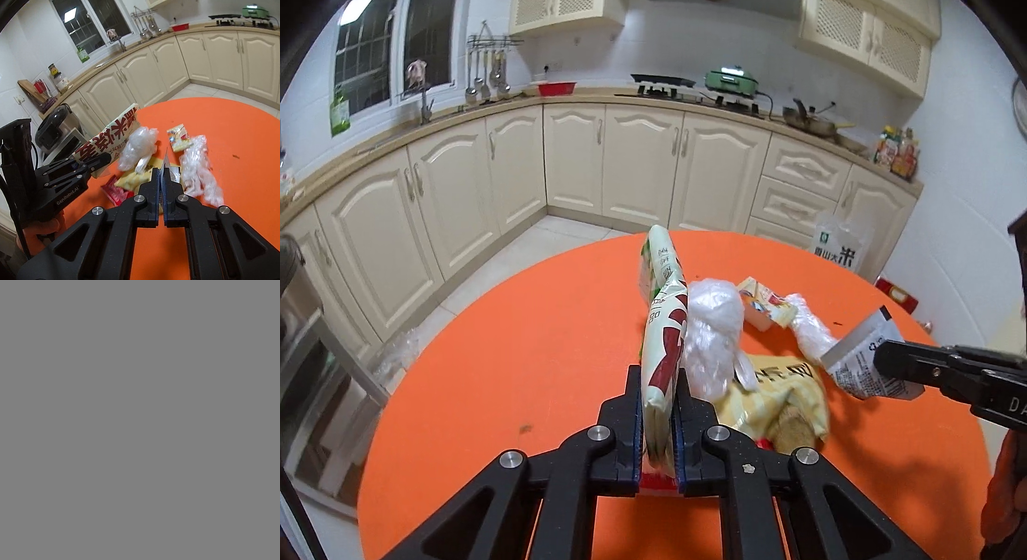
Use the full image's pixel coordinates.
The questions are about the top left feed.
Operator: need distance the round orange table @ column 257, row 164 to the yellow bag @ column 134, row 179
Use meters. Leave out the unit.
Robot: 0.177
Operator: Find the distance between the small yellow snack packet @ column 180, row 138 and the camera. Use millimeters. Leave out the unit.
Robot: 207
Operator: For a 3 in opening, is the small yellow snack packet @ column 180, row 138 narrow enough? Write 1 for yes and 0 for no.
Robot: 1
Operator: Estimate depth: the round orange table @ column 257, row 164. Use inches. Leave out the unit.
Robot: 5.8
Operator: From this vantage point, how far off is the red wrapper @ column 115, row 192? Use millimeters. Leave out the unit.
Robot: 189
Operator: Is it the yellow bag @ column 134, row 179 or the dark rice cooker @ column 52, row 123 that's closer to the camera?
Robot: yellow bag
